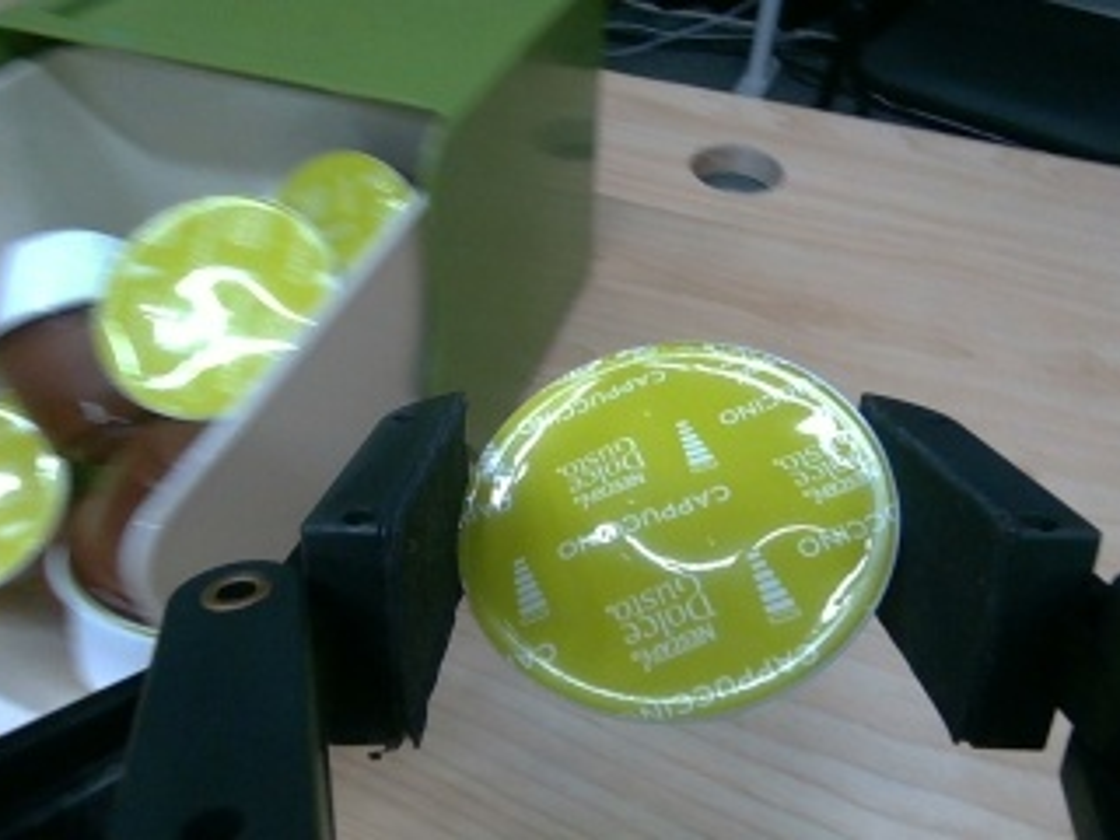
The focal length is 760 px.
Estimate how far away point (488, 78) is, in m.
0.182
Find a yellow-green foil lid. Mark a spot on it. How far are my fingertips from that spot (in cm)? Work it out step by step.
Where the fingertips would meet: at (643, 463), depth: about 11.2 cm
Yellow-green foil lid: at (680, 523), depth: about 7.8 cm
Ahead = object depth - fingertip depth = 7.8 - 11.2 = -3.4 cm
Right of the fingertips: about 0.1 cm
Down from the fingertips: about 0.4 cm
Distance = sqrt(ahead^2 + right^2 + down^2) = sqrt((-3.4)^2 + 0.1^2 + 0.4^2) = 3.4 cm
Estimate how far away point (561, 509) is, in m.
0.082
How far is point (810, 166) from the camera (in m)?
0.408
